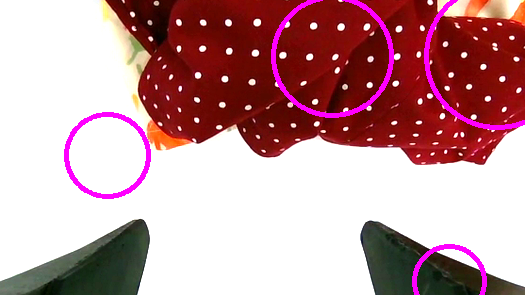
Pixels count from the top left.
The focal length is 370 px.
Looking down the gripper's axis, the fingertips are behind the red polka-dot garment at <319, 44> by 6 centimeters.
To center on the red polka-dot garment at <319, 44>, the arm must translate right.
